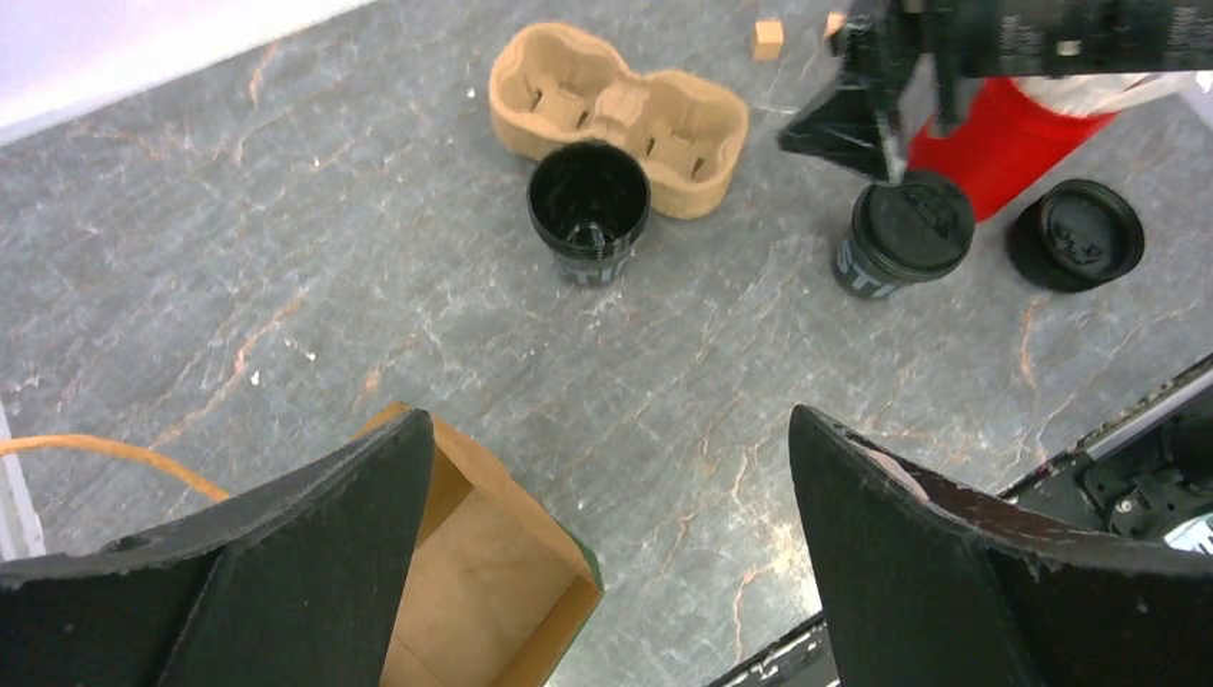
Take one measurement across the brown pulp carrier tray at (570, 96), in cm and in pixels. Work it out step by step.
True size ≈ 21.0 cm
Opposite edges: (492, 70), (734, 166)
Apparent size = sqrt((734 - 492)^2 + (166 - 70)^2) = 260 px
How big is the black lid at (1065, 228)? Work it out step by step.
True size ≈ 8.7 cm
Opposite edges: (1042, 198), (1108, 281)
Apparent size = sqrt((1108 - 1042)^2 + (281 - 198)^2) = 106 px
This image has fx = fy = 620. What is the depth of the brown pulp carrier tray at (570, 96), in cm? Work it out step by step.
Depth = focal length * true size / apparent size = 620 * 21.0 / 260 = 50.1 cm
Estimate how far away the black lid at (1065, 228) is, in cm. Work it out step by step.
Depth = focal length * true size / apparent size = 620 * 8.7 / 106 = 50.9 cm
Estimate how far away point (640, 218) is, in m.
0.454
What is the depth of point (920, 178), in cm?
45.9
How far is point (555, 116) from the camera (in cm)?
54.4
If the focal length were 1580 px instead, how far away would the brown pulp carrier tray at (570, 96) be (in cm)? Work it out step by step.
Depth = focal length * true size / apparent size = 1580 * 21.0 / 260 = 127.6 cm
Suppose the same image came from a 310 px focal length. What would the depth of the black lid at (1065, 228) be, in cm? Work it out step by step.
Depth = focal length * true size / apparent size = 310 * 8.7 / 106 = 25.4 cm
